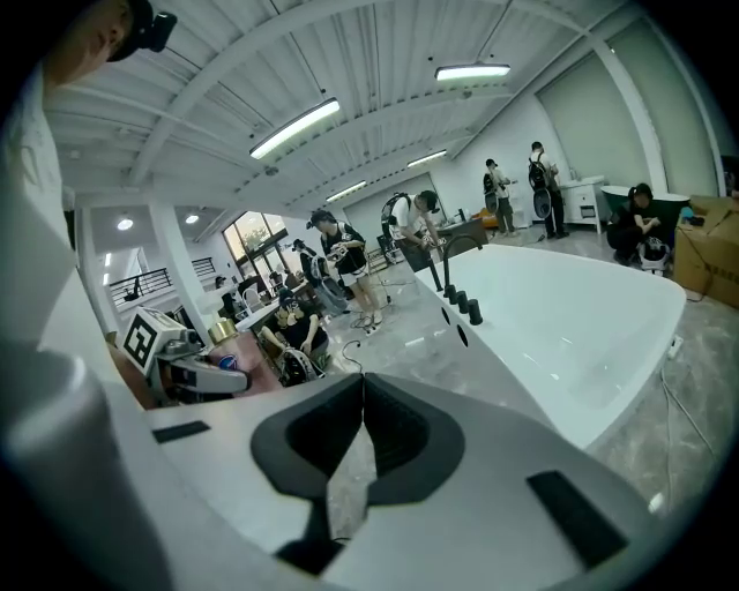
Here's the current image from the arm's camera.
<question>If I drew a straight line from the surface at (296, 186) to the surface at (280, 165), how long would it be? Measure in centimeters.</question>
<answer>111.7 centimeters.</answer>
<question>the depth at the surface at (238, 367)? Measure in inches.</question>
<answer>6.9 inches.</answer>
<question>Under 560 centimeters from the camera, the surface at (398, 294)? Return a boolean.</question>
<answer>True</answer>
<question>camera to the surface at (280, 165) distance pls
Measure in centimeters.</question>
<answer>242.8 centimeters.</answer>
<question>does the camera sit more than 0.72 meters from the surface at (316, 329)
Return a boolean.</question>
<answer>True</answer>
